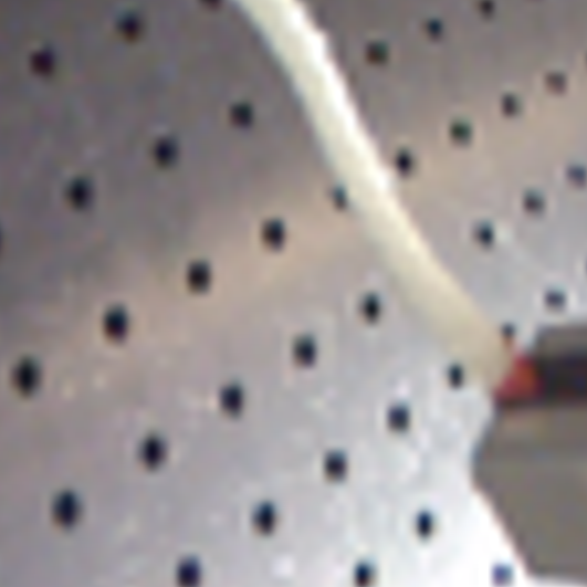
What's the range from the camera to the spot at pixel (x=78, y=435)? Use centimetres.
24.9 cm.
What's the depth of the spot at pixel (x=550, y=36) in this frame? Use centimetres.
35.4 cm.
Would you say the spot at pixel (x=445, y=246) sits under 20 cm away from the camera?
Nope.
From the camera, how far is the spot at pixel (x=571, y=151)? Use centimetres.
35.7 cm.
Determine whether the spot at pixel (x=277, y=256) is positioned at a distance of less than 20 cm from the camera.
Nope.
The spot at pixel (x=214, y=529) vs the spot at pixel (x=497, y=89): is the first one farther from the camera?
Nope.
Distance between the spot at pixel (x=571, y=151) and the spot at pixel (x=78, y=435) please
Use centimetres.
18.8 cm.
